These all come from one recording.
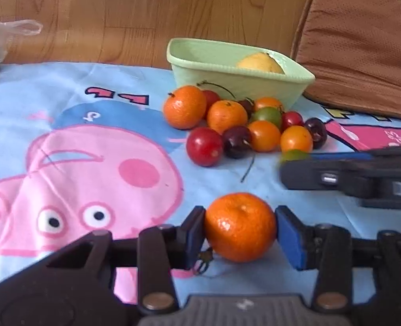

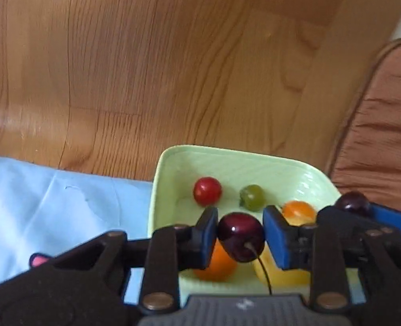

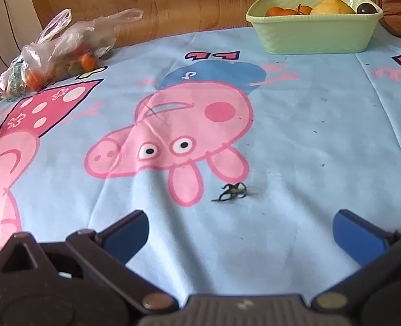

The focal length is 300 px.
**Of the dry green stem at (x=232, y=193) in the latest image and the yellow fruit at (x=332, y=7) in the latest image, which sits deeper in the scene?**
the yellow fruit

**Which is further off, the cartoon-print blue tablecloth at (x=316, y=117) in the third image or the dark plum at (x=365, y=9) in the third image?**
the dark plum

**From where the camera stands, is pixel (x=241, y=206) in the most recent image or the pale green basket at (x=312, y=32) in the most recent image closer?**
pixel (x=241, y=206) in the most recent image

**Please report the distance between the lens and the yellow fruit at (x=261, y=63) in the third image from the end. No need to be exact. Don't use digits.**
thirty-one centimetres

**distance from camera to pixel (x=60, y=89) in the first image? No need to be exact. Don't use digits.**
thirty-one centimetres

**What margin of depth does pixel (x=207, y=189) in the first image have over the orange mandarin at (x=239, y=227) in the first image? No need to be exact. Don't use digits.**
eight centimetres

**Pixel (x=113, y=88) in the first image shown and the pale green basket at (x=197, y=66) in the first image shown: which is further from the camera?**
pixel (x=113, y=88) in the first image shown

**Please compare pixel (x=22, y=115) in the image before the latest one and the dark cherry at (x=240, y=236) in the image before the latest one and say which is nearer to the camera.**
the dark cherry at (x=240, y=236) in the image before the latest one

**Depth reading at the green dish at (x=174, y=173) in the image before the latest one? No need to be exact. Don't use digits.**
twenty-eight centimetres

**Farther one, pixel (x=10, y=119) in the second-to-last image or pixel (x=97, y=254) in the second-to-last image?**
pixel (x=10, y=119) in the second-to-last image

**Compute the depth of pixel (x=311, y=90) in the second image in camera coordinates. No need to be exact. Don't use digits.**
thirty-one centimetres

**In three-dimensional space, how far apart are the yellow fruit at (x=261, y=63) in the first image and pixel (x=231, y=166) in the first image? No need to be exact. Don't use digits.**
fourteen centimetres

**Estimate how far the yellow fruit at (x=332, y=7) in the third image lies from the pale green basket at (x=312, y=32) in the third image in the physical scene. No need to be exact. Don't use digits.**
four centimetres

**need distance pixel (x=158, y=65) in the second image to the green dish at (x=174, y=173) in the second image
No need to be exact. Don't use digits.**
eleven centimetres

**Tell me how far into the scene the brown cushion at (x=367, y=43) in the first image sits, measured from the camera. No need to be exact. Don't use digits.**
forty-five centimetres

